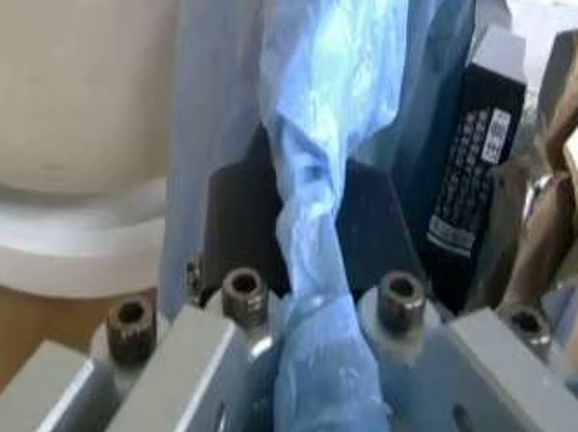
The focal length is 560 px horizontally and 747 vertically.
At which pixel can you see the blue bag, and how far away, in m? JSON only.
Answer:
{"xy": [325, 169], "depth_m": 0.108}

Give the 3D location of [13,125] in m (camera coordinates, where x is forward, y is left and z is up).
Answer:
(0.258, 0.134, 0.032)

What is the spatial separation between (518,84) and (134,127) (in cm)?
17.3

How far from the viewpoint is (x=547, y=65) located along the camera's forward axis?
0.192 metres

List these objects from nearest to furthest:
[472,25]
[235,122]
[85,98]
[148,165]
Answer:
1. [235,122]
2. [472,25]
3. [85,98]
4. [148,165]

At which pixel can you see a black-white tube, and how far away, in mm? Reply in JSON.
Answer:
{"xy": [469, 151], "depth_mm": 195}

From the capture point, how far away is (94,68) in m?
0.237

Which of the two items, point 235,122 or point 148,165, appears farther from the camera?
point 148,165

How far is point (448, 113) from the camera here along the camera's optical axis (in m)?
0.204

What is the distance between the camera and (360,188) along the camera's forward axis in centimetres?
13.0

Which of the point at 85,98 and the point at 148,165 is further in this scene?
the point at 148,165

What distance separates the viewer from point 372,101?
122 millimetres

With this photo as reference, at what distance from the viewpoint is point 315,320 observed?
98mm

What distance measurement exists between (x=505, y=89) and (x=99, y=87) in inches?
6.62

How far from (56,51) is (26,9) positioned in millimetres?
19

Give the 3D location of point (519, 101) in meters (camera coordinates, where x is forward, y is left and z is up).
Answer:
(0.185, -0.075, 0.028)

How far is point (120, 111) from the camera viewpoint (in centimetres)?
25.8

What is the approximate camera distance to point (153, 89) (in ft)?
0.832
